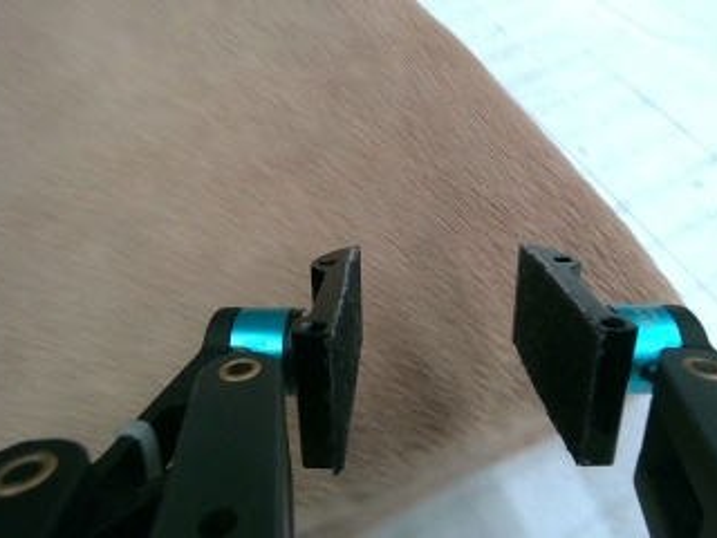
Pixel (247, 131) lies at roughly 21 centimeters from the camera.
The camera is separated from pixel (635, 261) by 15 centimeters.
Pixel (462, 460) sits 13 centimeters from the camera.
